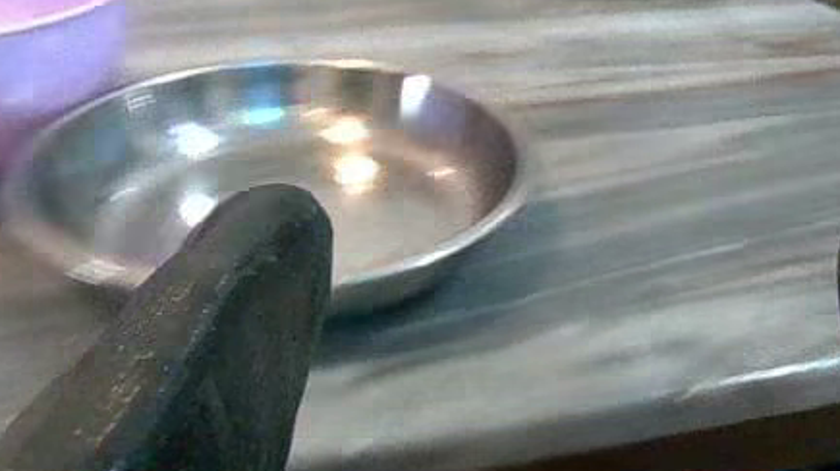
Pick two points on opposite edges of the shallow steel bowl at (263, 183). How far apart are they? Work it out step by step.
Actual size ≈ 14.9 cm
Edge pixels: (7, 174), (522, 194)
Size in the image = √((522 − 7)² + (194 − 174)²) = 515 px
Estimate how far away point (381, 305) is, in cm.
22.5
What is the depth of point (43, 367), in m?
0.204
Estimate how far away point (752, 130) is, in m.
0.374
